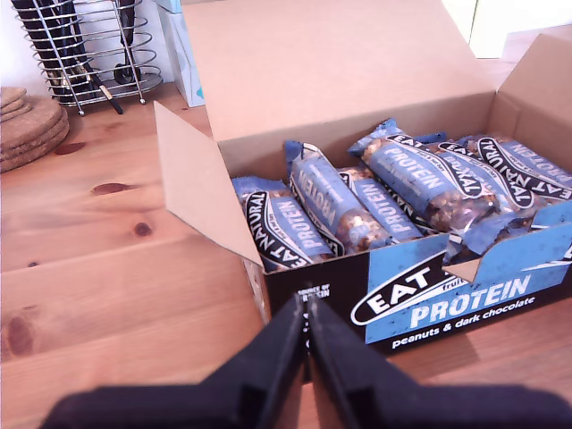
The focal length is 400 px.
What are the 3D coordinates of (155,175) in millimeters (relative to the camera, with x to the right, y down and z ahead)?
(-140, -45, 417)

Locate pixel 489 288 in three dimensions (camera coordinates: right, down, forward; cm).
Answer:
(11.0, 3.8, 22.6)

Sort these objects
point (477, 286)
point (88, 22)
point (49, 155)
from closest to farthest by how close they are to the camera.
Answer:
point (477, 286)
point (49, 155)
point (88, 22)

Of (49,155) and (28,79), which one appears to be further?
(28,79)

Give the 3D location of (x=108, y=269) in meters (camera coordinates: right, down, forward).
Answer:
(-0.140, 0.038, 0.310)

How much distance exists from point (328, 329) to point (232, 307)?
177mm

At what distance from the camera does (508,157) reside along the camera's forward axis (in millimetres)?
275

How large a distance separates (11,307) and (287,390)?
10.79 inches

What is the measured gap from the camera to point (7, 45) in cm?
54.8

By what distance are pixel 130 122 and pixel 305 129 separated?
32.1 cm

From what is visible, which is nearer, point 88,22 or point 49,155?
point 49,155

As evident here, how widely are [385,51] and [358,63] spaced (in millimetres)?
26

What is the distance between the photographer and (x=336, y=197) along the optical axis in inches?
9.02

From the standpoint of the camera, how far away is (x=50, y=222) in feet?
1.199

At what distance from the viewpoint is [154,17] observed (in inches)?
21.86

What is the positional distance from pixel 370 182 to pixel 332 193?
4.5cm

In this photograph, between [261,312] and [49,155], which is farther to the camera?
[49,155]

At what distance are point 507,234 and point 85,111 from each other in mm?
565

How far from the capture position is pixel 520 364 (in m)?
0.223

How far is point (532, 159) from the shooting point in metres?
0.271

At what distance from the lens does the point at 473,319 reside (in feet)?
0.790

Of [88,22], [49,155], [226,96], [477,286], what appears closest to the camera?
[477,286]

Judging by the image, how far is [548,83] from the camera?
0.947ft
